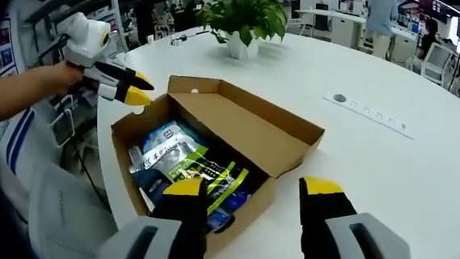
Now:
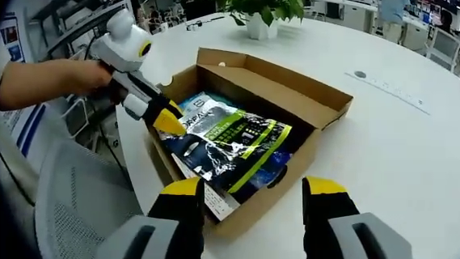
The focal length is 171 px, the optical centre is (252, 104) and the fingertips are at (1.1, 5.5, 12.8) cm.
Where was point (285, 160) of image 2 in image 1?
[241, 203]
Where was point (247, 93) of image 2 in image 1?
[209, 131]
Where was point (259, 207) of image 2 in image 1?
[217, 244]
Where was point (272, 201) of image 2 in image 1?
[230, 238]
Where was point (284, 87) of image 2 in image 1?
[255, 116]
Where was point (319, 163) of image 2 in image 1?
[281, 203]
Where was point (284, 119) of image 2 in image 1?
[242, 162]
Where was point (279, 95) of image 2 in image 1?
[246, 130]
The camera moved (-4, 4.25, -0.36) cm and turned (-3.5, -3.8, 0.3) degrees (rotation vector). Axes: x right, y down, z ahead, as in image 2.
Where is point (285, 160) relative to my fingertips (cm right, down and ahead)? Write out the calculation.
In image 1: (241, 203)
Lens distortion: too large to triangulate
Estimated depth ≈ 19.5 cm
Right of the camera ≈ 4.0 cm
Down from the camera ≈ 6.7 cm
From the fingertips = (right, down, depth) - fingertips = (4.0, 6.7, 19.5) - (1.1, 5.5, 12.8) = (2.9, 1.2, 6.7) cm
Is that point where the fingertips would close? no
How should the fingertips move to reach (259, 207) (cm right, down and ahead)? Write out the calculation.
In image 1: (217, 244)
Lens distortion: too large to triangulate
Estimated depth ≈ 16.0 cm
Right of the camera ≈ 0.8 cm
Down from the camera ≈ 11.1 cm
From the fingertips = (right, down, depth) - fingertips = (0.8, 11.1, 16.0) - (1.1, 5.5, 12.8) = (-0.3, 5.6, 3.2) cm
Is that point where the fingertips would close? no
